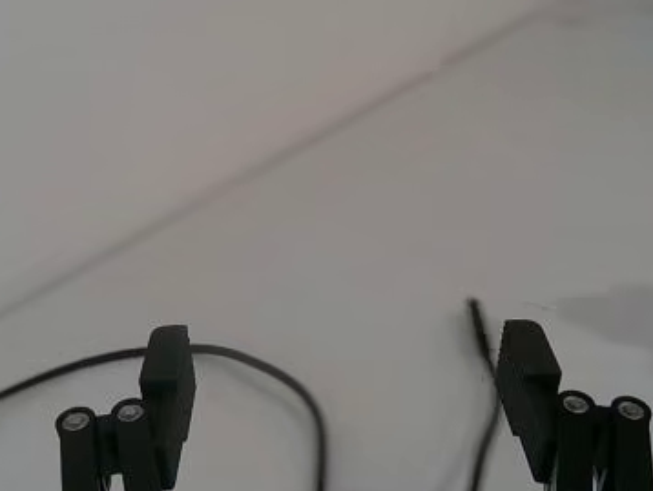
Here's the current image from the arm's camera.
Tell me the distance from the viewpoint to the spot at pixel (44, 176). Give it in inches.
about 19 inches
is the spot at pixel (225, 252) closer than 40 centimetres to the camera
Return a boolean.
false
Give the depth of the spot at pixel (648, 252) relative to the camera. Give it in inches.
about 15 inches
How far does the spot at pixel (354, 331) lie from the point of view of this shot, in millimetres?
about 394 millimetres
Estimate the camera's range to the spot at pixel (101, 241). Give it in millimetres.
about 517 millimetres
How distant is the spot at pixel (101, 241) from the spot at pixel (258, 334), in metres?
about 0.17 metres
